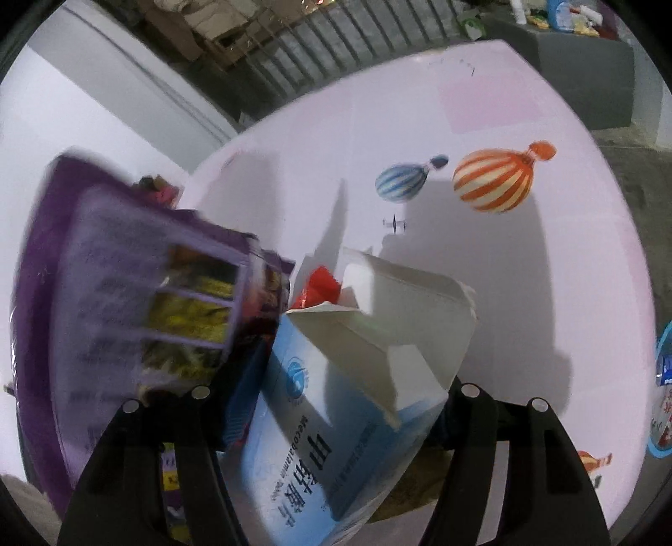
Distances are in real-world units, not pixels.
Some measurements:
Input: How far from pixel x=343, y=264 is pixel x=468, y=250?
Output: 8.8 cm
Input: I need the actual distance from pixel x=339, y=255 to pixel x=263, y=481, not the on-screen one.
Output: 15.6 cm
Input: Can you tell me whether pixel x=282, y=389 or pixel x=343, y=264 is closer to the camera?
Output: pixel x=282, y=389
Input: If you measured from the camera, would pixel x=486, y=83 or pixel x=263, y=481 be closer?
Output: pixel x=263, y=481
Input: What depth does the camera see pixel x=468, y=250 at?
Output: 14.3 cm
